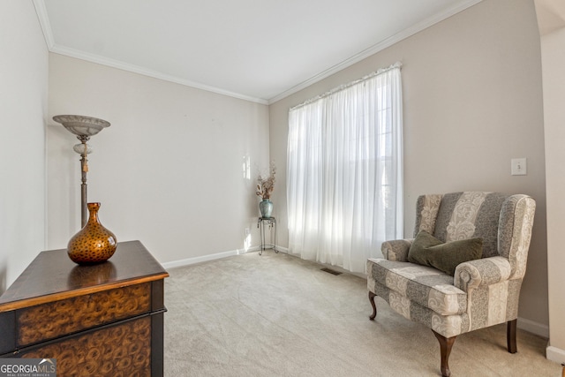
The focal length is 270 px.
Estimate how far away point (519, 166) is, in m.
2.05
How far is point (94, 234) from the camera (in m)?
1.22
